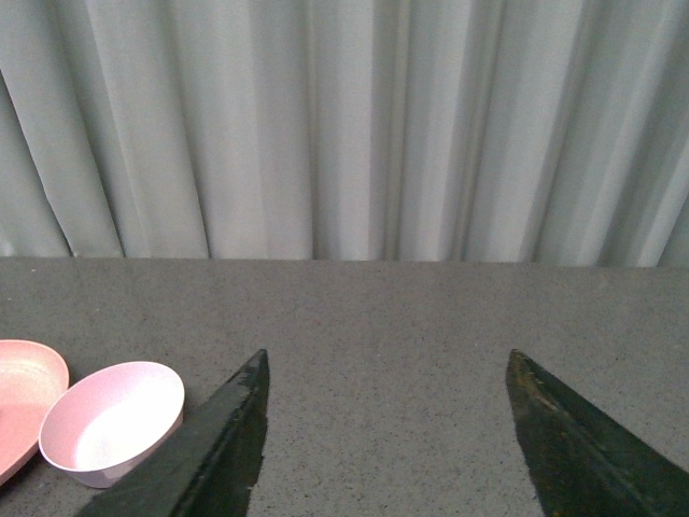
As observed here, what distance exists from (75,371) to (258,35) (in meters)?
0.470

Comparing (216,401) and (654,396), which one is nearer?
(216,401)

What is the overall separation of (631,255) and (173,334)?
2.418 ft

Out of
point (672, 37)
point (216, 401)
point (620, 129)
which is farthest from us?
point (620, 129)

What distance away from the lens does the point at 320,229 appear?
2.404ft

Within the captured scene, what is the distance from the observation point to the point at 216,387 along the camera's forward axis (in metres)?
0.479

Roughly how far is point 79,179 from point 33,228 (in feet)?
0.463

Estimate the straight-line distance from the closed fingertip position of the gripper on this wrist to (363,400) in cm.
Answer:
38.4

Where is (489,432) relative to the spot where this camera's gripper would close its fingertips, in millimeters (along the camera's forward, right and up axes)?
(326, 137, -146)

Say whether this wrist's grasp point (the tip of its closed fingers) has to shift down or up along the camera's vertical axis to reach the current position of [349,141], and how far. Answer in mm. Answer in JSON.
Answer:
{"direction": "up", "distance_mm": 204}

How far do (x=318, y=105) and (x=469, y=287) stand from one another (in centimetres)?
35.6

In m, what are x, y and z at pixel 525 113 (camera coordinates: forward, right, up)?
(0.623, 0.265, 0.220)

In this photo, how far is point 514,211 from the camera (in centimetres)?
69.9

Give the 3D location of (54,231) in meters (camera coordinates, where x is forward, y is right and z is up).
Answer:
(0.701, -0.479, 0.054)

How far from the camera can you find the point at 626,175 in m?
0.646

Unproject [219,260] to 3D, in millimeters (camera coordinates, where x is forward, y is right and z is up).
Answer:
(723, -212, 6)

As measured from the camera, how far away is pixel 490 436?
1.383ft

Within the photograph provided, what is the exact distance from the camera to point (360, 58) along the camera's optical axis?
0.574 m

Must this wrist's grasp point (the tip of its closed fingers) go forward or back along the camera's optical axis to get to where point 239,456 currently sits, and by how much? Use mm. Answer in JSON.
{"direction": "back", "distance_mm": 20}

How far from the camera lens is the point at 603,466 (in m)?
0.068

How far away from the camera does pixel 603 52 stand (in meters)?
0.588

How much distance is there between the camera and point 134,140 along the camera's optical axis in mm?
603

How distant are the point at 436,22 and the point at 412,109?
0.118 metres

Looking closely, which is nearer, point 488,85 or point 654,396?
point 654,396

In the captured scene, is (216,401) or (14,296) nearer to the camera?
(216,401)

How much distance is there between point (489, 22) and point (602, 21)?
0.494ft

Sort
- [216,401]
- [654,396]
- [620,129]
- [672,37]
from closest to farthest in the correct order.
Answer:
[216,401]
[654,396]
[672,37]
[620,129]
